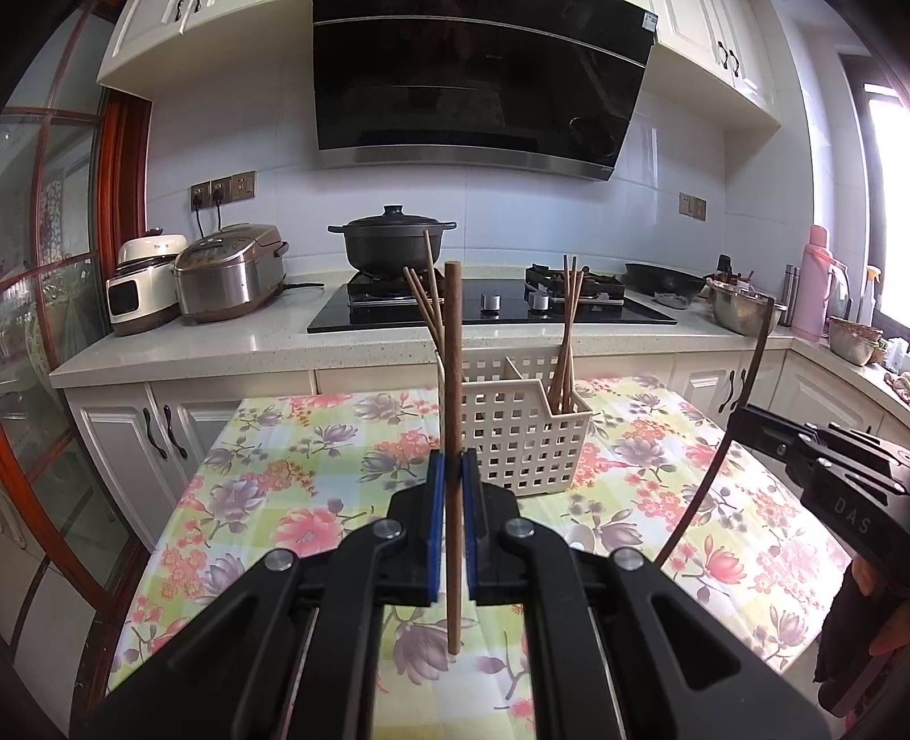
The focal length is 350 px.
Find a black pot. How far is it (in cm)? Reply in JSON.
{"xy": [384, 245], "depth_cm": 69.2}
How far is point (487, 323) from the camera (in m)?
0.636
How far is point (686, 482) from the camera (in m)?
0.366
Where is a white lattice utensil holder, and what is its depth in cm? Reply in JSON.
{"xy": [529, 451], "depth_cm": 33.4}
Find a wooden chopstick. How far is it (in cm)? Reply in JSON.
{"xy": [453, 268], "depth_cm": 12.0}
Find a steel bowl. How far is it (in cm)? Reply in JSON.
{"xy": [737, 312], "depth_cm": 66.3}
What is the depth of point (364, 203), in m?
0.968
